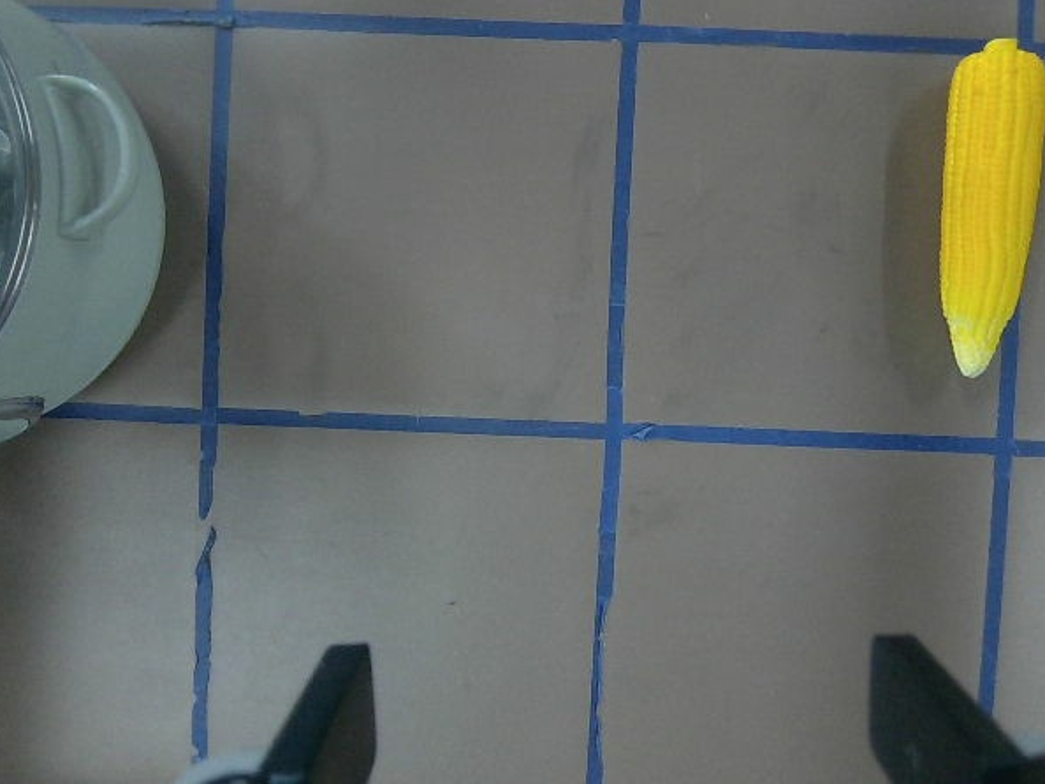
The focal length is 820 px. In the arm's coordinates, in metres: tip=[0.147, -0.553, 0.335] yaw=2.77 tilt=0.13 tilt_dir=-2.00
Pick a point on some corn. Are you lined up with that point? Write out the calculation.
Corn: at (1000, 85)
Going straight down, the gripper lands at: (578, 476)
Gap right in the image ≈ 0.233 m
Gap up in the image ≈ 0.212 m
Image right, in the arm's axes = (cos(yaw), sin(yaw)) = (cos(2.77), sin(2.77)) = (-0.932, 0.363)
Image up, in the arm's axes = (-sin(yaw), cos(yaw)) = (-0.363, -0.932)
Move = gap right × image right + gap up × image up = 0.233 × (-0.932, 0.363) + 0.212 × (-0.363, -0.932) = (-0.294, -0.113) m
Target = tip + move = (0.147, -0.553) + (-0.294, -0.113) = (-0.147, -0.666) m
Distance to move = √((-0.294)² + (-0.113)²) = 0.315 m
Lined up (within 0.02 m)? 0.315 ≥ 0.02, so no
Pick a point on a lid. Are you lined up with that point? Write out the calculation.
Lid: at (11, 129)
Going straight down, the gripper lands at: (578, 476)
Gap right in the image ≈ -0.243 m
Gap up in the image ≈ 0.172 m
Image right, in the arm's axes = (cos(yaw), sin(yaw)) = (cos(2.77), sin(2.77)) = (-0.932, 0.363)
Image up, in the arm's axes = (-sin(yaw), cos(yaw)) = (-0.363, -0.932)
Move = gap right × image right + gap up × image up = -0.243 × (-0.932, 0.363) + 0.172 × (-0.363, -0.932) = (0.164, -0.249) m
Target = tip + move = (0.147, -0.553) + (0.164, -0.249) = (0.311, -0.802) m
Distance to move = √(0.164² + (-0.249)²) = 0.298 m
Lined up (within 0.02 m)? 0.298 ≥ 0.02, so no
